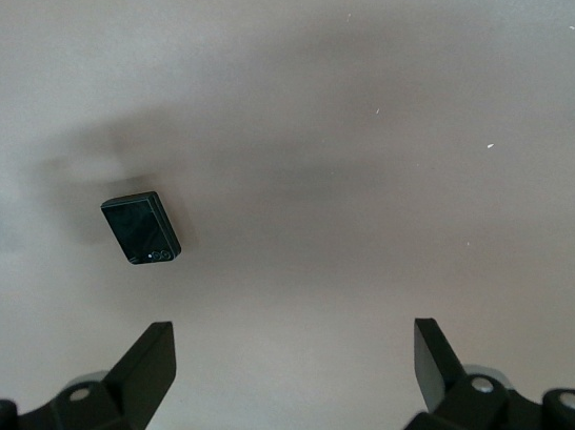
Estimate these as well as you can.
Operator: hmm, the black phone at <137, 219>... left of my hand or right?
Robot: Left.
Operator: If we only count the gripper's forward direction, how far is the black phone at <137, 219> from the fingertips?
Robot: 296 mm.
